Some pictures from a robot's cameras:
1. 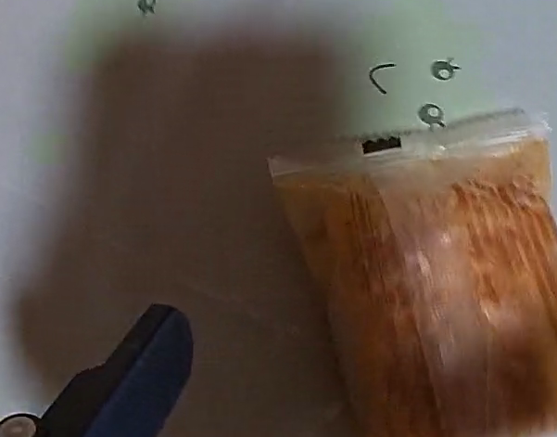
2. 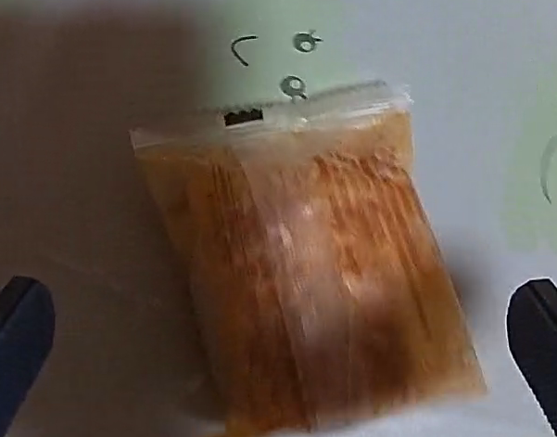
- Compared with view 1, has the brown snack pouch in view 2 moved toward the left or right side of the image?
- Left
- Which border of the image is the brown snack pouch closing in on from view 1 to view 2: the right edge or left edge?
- Left edge
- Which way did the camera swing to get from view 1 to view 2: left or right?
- Right
